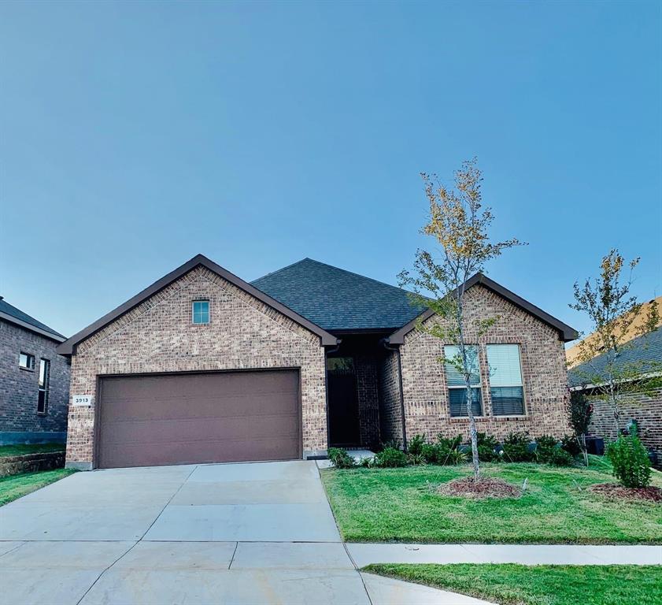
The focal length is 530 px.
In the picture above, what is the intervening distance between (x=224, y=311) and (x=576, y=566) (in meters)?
10.3

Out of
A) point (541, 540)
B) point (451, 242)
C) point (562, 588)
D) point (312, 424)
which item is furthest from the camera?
point (312, 424)

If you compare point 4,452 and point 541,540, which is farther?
point 4,452

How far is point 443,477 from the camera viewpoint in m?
10.7

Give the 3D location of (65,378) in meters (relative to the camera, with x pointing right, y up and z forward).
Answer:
(-10.95, -3.13, 22.00)

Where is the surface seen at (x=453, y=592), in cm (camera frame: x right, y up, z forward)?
(116, -274, 504)

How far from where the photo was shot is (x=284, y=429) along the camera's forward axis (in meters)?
13.8

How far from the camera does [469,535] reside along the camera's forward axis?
6.90 metres

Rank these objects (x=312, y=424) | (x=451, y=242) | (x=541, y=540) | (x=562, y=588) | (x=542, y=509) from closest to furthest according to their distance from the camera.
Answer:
(x=562, y=588) < (x=541, y=540) < (x=542, y=509) < (x=451, y=242) < (x=312, y=424)

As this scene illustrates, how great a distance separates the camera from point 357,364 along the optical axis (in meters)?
17.0

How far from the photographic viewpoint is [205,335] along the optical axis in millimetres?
13953

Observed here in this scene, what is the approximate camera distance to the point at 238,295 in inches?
562

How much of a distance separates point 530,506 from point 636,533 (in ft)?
5.21

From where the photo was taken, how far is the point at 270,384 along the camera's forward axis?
14047 millimetres

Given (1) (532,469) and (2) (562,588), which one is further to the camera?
(1) (532,469)

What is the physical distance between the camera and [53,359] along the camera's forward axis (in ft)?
68.7

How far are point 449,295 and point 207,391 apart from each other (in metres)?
6.87

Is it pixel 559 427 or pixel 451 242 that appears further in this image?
pixel 559 427

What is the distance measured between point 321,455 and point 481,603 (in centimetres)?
876

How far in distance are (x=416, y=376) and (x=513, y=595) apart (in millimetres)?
9467

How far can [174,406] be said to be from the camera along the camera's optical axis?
13781mm

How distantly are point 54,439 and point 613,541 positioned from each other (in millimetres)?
19835

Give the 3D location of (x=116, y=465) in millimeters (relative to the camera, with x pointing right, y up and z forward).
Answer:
(-5378, -4083, 13391)
